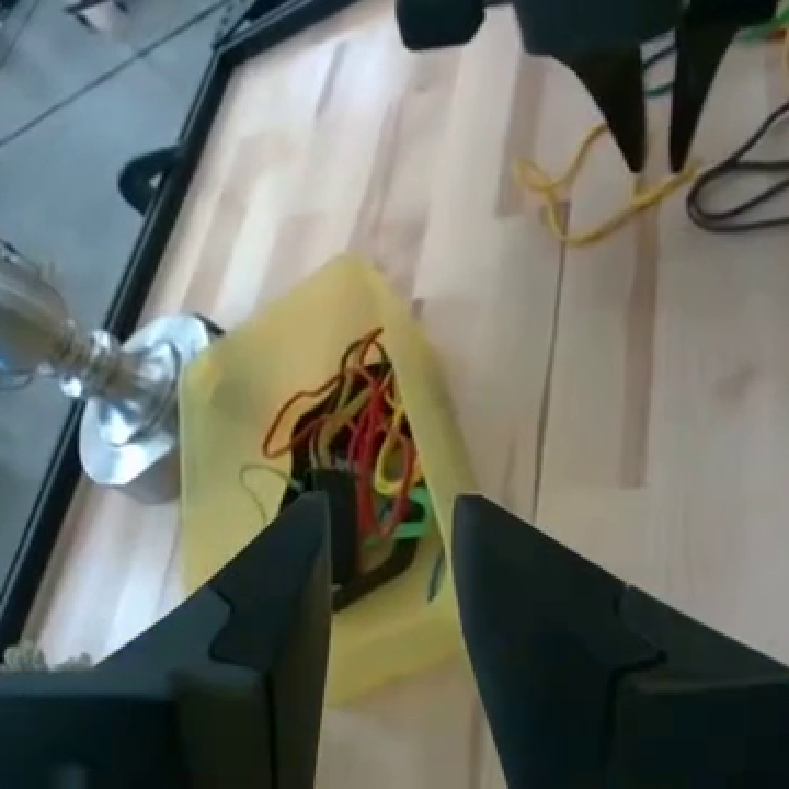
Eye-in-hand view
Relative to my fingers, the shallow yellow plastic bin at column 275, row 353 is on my left.
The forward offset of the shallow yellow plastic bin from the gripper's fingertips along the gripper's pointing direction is 27.8 cm.
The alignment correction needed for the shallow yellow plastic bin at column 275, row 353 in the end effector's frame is 4.1 cm left and 5.3 cm down.
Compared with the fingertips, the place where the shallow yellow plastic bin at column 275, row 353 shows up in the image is higher.
